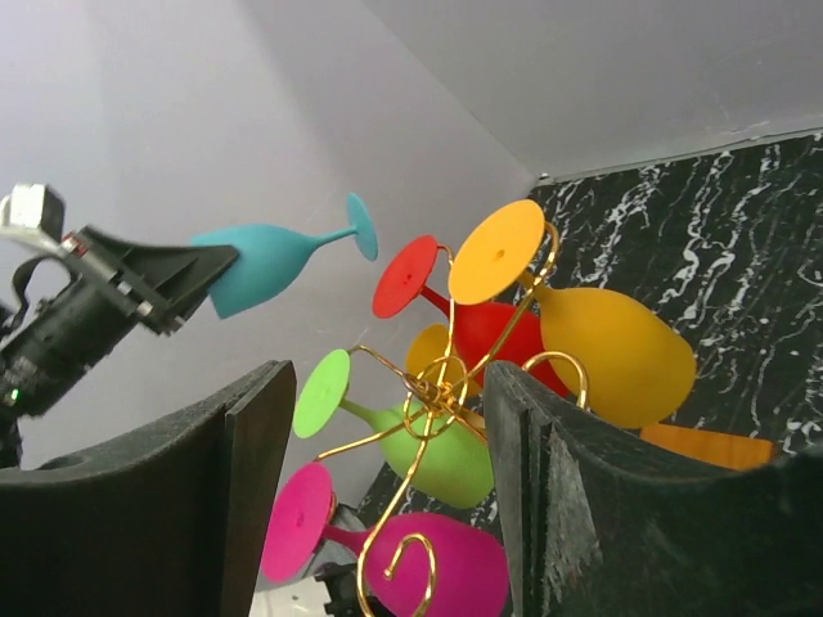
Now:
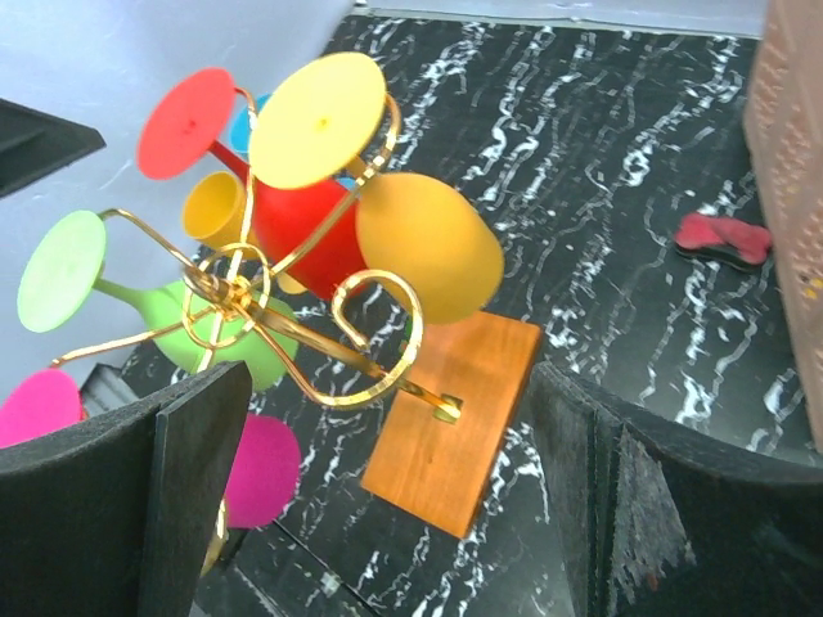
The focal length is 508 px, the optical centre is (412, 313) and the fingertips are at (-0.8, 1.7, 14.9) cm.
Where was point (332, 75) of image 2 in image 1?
[506, 219]
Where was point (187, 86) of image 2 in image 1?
[406, 251]
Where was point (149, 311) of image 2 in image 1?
[378, 424]
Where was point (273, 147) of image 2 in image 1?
[464, 278]
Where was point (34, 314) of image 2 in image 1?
[302, 425]
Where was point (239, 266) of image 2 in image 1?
[445, 374]
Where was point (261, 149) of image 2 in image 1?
[456, 281]
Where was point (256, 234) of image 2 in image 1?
[457, 349]
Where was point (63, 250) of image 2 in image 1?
[323, 378]
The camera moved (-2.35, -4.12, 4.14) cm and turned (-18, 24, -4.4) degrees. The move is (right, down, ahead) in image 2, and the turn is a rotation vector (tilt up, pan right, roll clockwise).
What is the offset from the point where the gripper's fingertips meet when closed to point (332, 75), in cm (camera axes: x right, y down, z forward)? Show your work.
In image 1: (506, 219)
Lens distortion: too large to triangulate
Estimated depth ≈ 24.1 cm
Right of the camera = (x − centre x) × depth / focal length = (332 − 412) × 24.1 / 508 = -3.8 cm
Down from the camera = (y − centre y) × depth / focal length = (75 − 313) × 24.1 / 508 = -11.3 cm
Offset = (right, down, depth) − fingertips = (-3.8, -11.3, 24.1) − (-0.8, 1.7, 14.9) = (-3.0, -13.0, 9.2) cm
Between the fingers? no
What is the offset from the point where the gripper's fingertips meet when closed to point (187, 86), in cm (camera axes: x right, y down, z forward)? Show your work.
In image 1: (406, 251)
Lens distortion: small, but there's too little parallax to triangulate reliably
Estimated depth ≈ 30.1 cm
Right of the camera ≈ -13.5 cm
Down from the camera ≈ -13.6 cm
Offset = (right, down, depth) − fingertips = (-13.5, -13.6, 30.1) − (-0.8, 1.7, 14.9) = (-12.7, -15.3, 15.2) cm
Between the fingers? no
